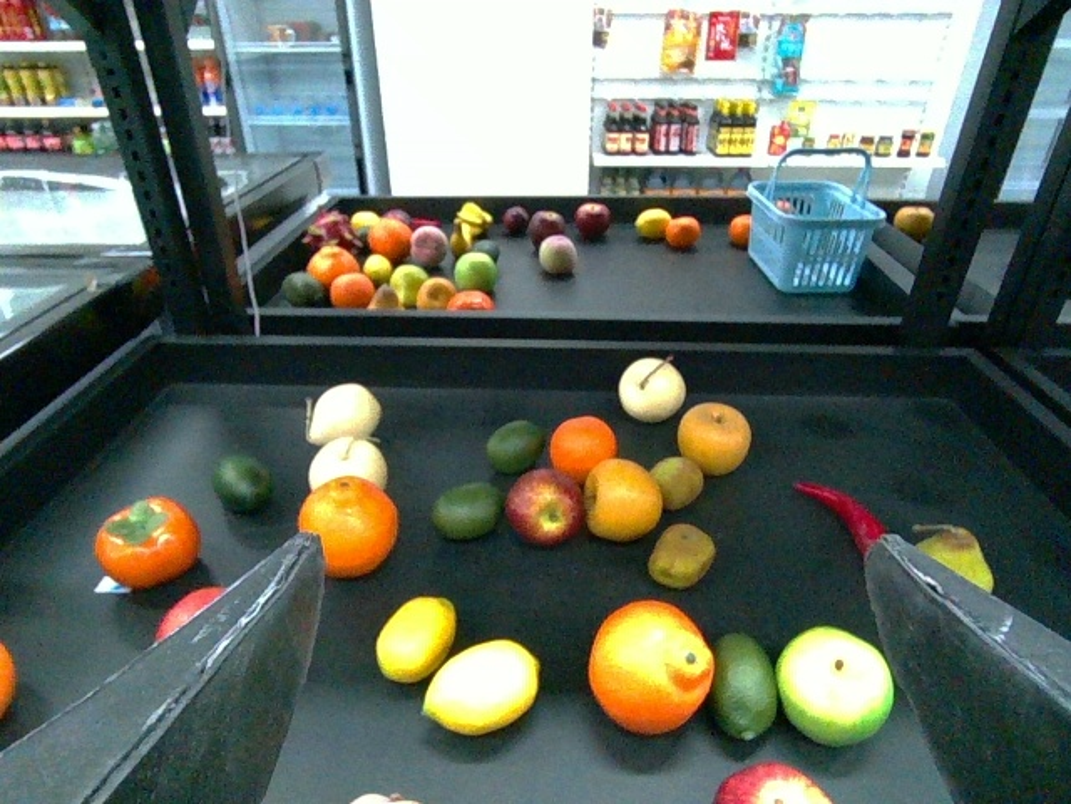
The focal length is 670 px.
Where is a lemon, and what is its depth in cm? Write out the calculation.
Pixel: (486, 687)
Edge pixels: (428, 716), (537, 661)
Size in pixels = sqrt((537 - 428)^2 + (716 - 661)^2) = 122 px
True size: about 9.4 cm
Distance = focal length * true size / size in pixels = 670 * 9.4 / 122 = 51.6 cm
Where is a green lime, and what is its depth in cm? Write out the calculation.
Pixel: (745, 682)
Edge pixels: (743, 633), (743, 739)
Size in pixels = 739 - 633 = 106 px
True size: about 8.3 cm
Distance = focal length * true size / size in pixels = 670 * 8.3 / 106 = 52.5 cm
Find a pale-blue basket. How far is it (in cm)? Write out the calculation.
Pixel: (809, 250)
Edge pixels: (752, 220), (884, 220)
Size in pixels = 884 - 752 = 132 px
True size: about 27.6 cm
Distance = focal length * true size / size in pixels = 670 * 27.6 / 132 = 140.1 cm
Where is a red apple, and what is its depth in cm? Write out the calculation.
Pixel: (544, 501)
Edge pixels: (545, 468), (545, 546)
Size in pixels = 546 - 468 = 78 px
True size: about 8.3 cm
Distance = focal length * true size / size in pixels = 670 * 8.3 / 78 = 71.3 cm
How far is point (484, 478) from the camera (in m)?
0.805
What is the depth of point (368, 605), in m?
0.637
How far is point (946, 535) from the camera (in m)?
0.629
